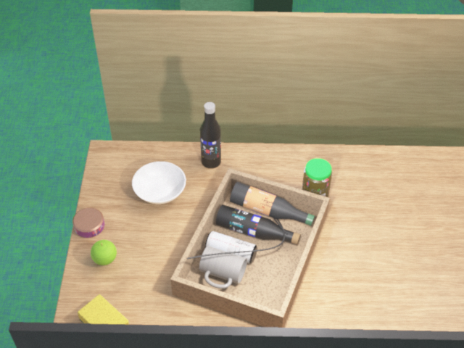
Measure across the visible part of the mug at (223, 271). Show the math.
Real size ~ 8.5 cm
Edges: (223, 254), (223, 288)
Size in the image = 288 - 254 = 34 px
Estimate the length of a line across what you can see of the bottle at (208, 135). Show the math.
Real size ~ 5.8 cm
Edges: (200, 135), (220, 135)
Size in the image = 220 - 200 = 20 px
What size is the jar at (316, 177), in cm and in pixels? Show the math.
Real size ~ 9.5 cm
Edges: (314, 192), (320, 159)
Size in the image = sqrt((320 - 314)**2 + (192 - 159)**2) = 34 px
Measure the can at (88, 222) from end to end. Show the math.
Real size ~ 8.2 cm
Edges: (73, 226), (103, 219)
Size in the image = sqrt((103 - 73)**2 + (226 - 219)**2) = 31 px
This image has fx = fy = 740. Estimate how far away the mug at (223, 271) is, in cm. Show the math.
Depth = focal length * real size / size in the image = 740 * 8.5 / 34 = 185.0 cm
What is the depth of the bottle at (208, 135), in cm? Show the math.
Depth = focal length * real size / size in the image = 740 * 5.8 / 20 = 214.6 cm
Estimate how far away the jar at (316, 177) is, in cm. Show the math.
Depth = focal length * real size / size in the image = 740 * 9.5 / 34 = 206.8 cm
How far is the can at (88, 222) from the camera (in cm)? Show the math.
Depth = focal length * real size / size in the image = 740 * 8.2 / 31 = 195.7 cm
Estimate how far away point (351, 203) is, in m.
2.130
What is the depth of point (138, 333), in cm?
154.3
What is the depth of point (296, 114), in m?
2.612
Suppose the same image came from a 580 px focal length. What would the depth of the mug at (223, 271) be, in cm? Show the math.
Depth = focal length * real size / size in the image = 580 * 8.5 / 34 = 145.0 cm
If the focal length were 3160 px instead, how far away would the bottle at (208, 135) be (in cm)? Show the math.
Depth = focal length * real size / size in the image = 3160 * 5.8 / 20 = 916.4 cm
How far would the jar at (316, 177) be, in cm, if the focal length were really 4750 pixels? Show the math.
Depth = focal length * real size / size in the image = 4750 * 9.5 / 34 = 1327.2 cm
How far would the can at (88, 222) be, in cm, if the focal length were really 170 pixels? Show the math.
Depth = focal length * real size / size in the image = 170 * 8.2 / 31 = 45.0 cm
